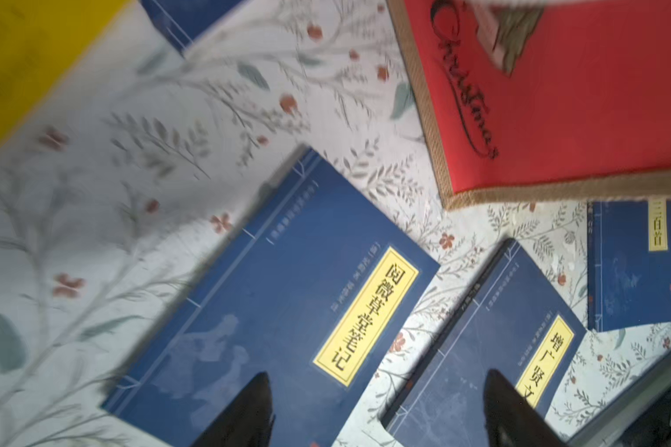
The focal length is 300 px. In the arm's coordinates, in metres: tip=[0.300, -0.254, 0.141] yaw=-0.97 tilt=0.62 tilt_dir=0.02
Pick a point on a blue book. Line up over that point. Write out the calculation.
Blue book: pixel (298, 309)
Going straight down, the gripper lands at: (313, 303)
Error right in the picture: about -0.010 m
Error up in the picture: about -0.003 m
Picture right, in the arm's axes = (cos(yaw), sin(yaw)) = (cos(-0.97), sin(-0.97)) = (0.565, -0.825)
Picture up, in the arm's axes = (-sin(yaw), cos(yaw)) = (0.825, 0.565)
Move = error right * picture right + error up * picture up = -0.010 * (0.565, -0.825) + (-0.003) * (0.825, 0.565) = (-0.008, 0.007) m
New position = tip + move = (0.300, -0.254) + (-0.008, 0.007) = (0.292, -0.247) m
Distance to move = sqrt((-0.008)^2 + 0.007^2) = 0.011 m
Lined up to begin with (within 0.02 m)? 0.011 < 0.02, so yes
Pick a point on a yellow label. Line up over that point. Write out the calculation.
Yellow label: pixel (350, 342)
Going straight down, the gripper lands at: (313, 303)
Error right in the picture: about 0.026 m
Error up in the picture: about -0.028 m
Picture right, in the arm's axes = (cos(yaw), sin(yaw)) = (cos(-0.97), sin(-0.97)) = (0.565, -0.825)
Picture up, in the arm's axes = (-sin(yaw), cos(yaw)) = (0.825, 0.565)
Move = error right * picture right + error up * picture up = 0.026 * (0.565, -0.825) + (-0.028) * (0.825, 0.565) = (-0.008, -0.037) m
New position = tip + move = (0.300, -0.254) + (-0.008, -0.037) = (0.292, -0.291) m
Distance to move = sqrt((-0.008)^2 + (-0.037)^2) = 0.038 m
Lined up to begin with (within 0.02 m)? 0.038 >= 0.02, so no
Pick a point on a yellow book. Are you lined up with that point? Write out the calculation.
Yellow book: pixel (35, 5)
Going straight down, the gripper lands at: (313, 303)
Error right in the picture: about -0.138 m
Error up in the picture: about 0.150 m
Picture right, in the arm's axes = (cos(yaw), sin(yaw)) = (cos(-0.97), sin(-0.97)) = (0.565, -0.825)
Picture up, in the arm's axes = (-sin(yaw), cos(yaw)) = (0.825, 0.565)
Move = error right * picture right + error up * picture up = -0.138 * (0.565, -0.825) + 0.150 * (0.825, 0.565) = (0.046, 0.199) m
New position = tip + move = (0.300, -0.254) + (0.046, 0.199) = (0.346, -0.055) m
Distance to move = sqrt(0.046^2 + 0.199^2) = 0.204 m
Lined up (within 0.02 m)? 0.204 >= 0.02, so no
